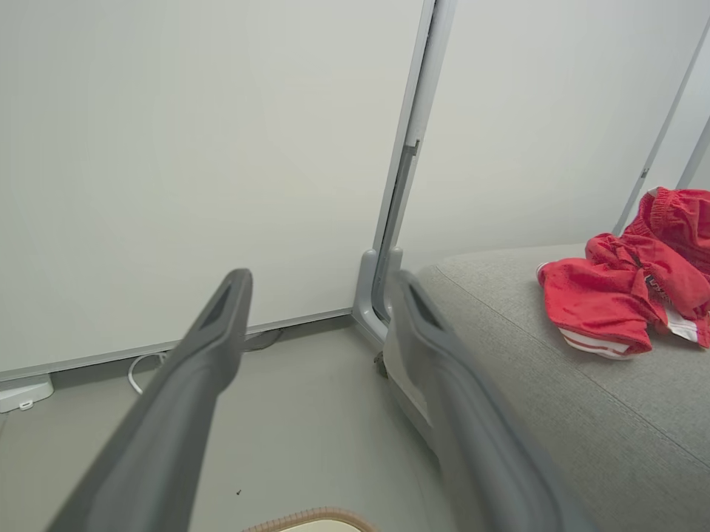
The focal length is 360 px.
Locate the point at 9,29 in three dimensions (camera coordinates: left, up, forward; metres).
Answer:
(0.424, 0.292, 0.388)

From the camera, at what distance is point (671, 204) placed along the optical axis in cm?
44.0

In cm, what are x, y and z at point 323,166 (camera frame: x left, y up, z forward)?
(6.1, 19.5, 70.1)

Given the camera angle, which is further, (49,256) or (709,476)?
(49,256)

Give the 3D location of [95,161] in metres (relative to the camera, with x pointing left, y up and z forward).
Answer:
(0.384, 0.155, 0.501)

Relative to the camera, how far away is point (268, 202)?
26.59 inches

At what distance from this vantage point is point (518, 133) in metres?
0.936

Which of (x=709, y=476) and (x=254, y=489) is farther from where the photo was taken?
(x=254, y=489)

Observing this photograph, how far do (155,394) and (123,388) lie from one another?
30.18 inches

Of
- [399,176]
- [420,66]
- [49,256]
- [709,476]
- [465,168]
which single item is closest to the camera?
[709,476]

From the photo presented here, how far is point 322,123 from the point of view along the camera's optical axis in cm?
65.9

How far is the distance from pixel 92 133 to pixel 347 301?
2.048ft

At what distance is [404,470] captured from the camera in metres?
0.638

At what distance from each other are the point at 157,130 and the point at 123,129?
0.047 m

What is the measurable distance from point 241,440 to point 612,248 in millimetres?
649

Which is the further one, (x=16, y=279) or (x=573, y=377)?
(x=16, y=279)

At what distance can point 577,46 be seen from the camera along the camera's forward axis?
892mm

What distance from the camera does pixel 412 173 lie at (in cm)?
82.4

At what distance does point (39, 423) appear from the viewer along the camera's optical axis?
1.888ft

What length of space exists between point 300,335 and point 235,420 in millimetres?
286

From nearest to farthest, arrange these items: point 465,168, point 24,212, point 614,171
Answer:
point 24,212 < point 465,168 < point 614,171

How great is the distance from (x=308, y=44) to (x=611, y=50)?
0.877 m

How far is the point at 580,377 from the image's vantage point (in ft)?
1.337
